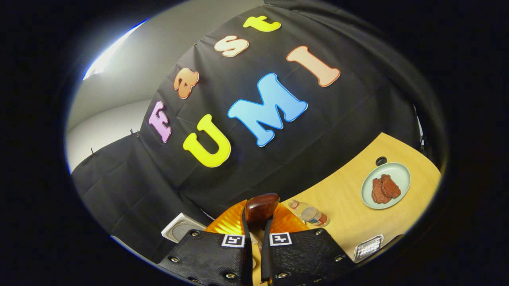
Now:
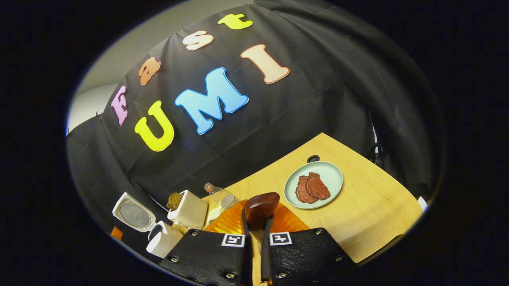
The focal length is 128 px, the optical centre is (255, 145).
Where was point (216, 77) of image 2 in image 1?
[269, 84]
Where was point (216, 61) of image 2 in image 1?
[263, 66]
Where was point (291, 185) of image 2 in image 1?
[366, 189]
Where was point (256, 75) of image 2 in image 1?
[309, 79]
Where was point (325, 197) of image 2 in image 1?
[397, 195]
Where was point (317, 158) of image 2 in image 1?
[384, 159]
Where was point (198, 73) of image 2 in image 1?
[246, 81]
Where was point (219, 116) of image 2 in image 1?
[280, 126]
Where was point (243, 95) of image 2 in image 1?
[301, 101]
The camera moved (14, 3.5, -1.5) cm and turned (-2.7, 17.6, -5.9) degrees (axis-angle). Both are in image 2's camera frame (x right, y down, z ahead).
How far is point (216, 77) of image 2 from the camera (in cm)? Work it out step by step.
Same point in image 1: (269, 84)
Lens distortion: too large to triangulate
Estimated depth ≈ 56.8 cm
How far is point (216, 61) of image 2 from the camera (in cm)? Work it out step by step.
Same point in image 1: (263, 66)
Lens distortion: too large to triangulate
Estimated depth ≈ 53.4 cm
